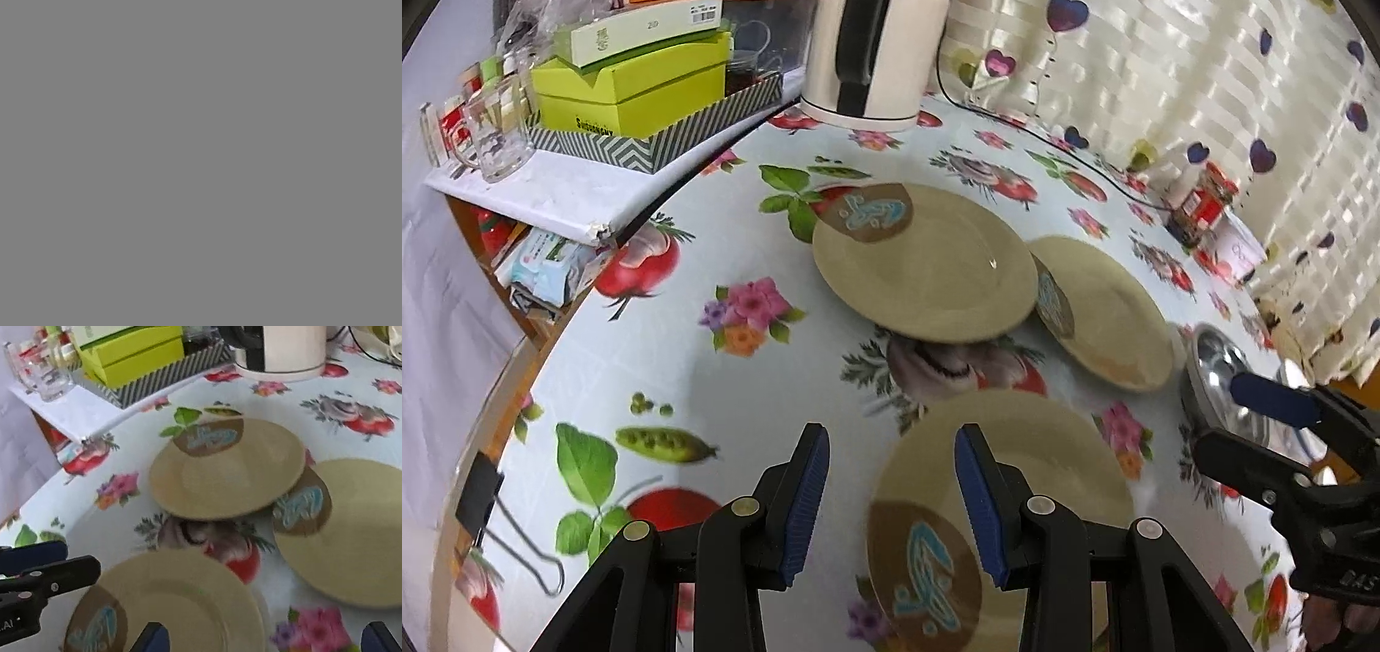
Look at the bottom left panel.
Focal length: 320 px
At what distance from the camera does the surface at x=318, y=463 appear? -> 27.1 cm
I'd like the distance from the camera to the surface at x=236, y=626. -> 19.0 cm
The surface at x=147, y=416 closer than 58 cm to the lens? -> yep
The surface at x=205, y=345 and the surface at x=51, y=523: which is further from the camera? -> the surface at x=205, y=345
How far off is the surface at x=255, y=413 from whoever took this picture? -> 38.5 cm
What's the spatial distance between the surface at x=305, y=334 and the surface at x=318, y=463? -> 23.9 cm
